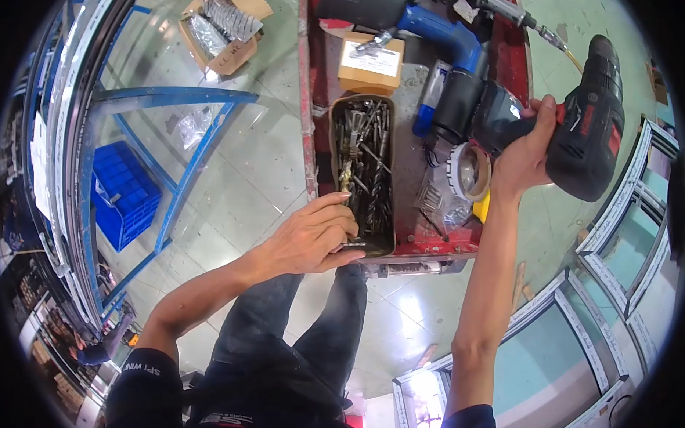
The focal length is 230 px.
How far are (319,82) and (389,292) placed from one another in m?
1.266

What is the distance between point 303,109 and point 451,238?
338 mm

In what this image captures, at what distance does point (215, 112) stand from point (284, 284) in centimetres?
86.1

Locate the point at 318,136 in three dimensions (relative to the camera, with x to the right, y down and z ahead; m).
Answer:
(-0.036, -0.114, 0.319)

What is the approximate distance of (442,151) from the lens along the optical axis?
0.337m

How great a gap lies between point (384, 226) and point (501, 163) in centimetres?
21.7

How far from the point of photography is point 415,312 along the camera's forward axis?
1400 millimetres

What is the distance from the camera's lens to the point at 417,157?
337mm

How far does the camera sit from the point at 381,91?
26.8 centimetres

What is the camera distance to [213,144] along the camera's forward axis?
944 mm

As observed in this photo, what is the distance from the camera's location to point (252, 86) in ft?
2.686

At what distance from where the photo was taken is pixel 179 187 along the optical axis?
2.827 ft

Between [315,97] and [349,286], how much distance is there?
507 millimetres

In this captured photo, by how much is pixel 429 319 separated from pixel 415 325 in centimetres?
11.0

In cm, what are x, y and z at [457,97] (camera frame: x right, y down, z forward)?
(15.8, -15.8, 24.9)

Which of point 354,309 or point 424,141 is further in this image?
point 354,309

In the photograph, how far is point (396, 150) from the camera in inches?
13.36

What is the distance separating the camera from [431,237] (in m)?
0.398

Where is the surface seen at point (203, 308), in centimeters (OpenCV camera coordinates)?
(-20.2, 14.0, 26.3)
